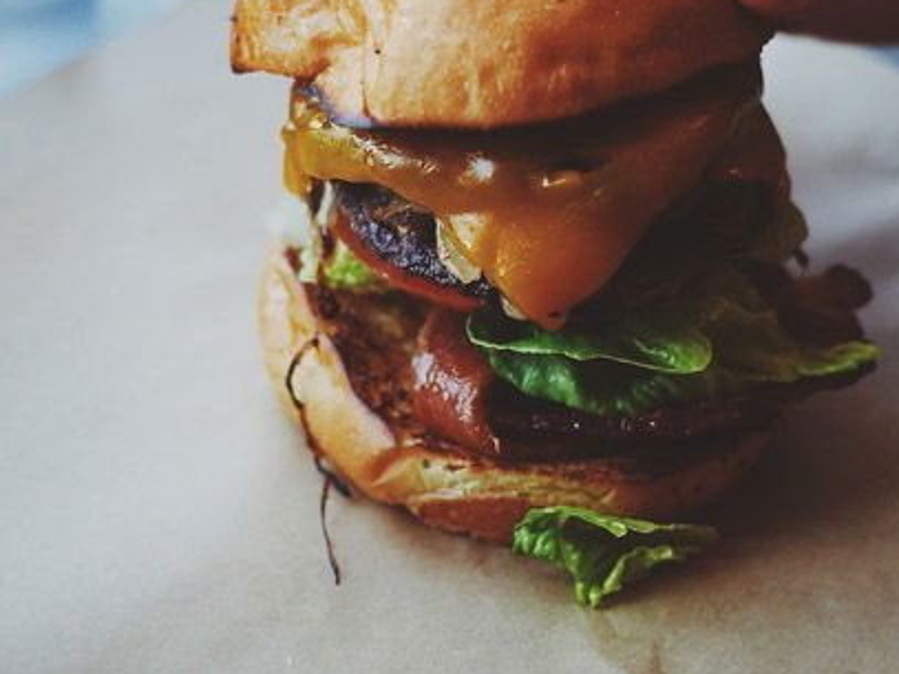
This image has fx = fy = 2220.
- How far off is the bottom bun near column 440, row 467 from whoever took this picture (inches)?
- ~17.2 inches.
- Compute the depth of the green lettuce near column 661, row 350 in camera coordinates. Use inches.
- ~16.9 inches.
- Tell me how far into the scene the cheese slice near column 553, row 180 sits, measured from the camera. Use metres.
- ~0.410 metres.
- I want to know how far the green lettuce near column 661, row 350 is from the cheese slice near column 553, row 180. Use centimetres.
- ~4.3 centimetres.
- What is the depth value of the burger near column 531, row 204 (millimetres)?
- ~410 millimetres.
